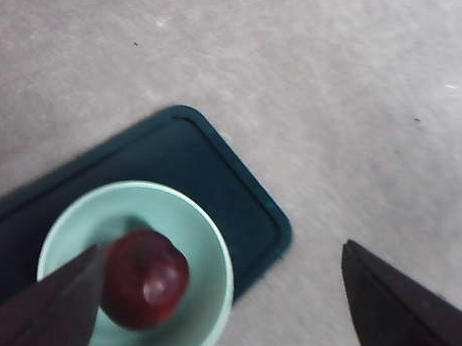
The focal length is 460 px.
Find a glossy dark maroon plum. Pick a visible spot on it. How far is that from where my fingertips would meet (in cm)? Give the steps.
Where the fingertips would meet: pixel (228, 256), depth ≈ 12.3 cm
Glossy dark maroon plum: pixel (146, 271), depth ≈ 29.1 cm
Ahead = object depth - fingertip depth = 29.1 - 12.3 = 16.8 cm
Right of the fingertips ≈ -5.0 cm
Down from the fingertips ≈ 5.0 cm
Distance = √(ahead² + right² + down²) = √(16.8² + (-5.0)² + 5.0²) = 18.2 cm
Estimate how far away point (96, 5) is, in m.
0.450
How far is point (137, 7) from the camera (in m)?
0.467
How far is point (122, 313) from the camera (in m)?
0.291
